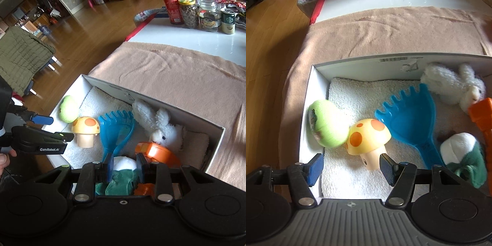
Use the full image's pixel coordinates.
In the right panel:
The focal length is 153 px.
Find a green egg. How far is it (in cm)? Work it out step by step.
Position in the image: (328, 123)
Edges: (315, 100), (341, 145)
Size in pixels = √((341 - 315)² + (145 - 100)²) = 52 px
Real size ≈ 6.6 cm
Distance = focal length · real size / size in pixels = 153 · 6.6 / 52 = 19.4 cm
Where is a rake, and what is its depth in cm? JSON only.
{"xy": [413, 119], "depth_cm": 22.0}
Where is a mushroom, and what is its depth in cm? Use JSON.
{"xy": [368, 137], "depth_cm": 18.7}
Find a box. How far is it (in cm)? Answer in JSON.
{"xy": [368, 61], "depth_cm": 19.9}
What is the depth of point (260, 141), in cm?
76.6
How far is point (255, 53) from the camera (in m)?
1.039
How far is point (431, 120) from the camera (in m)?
0.203
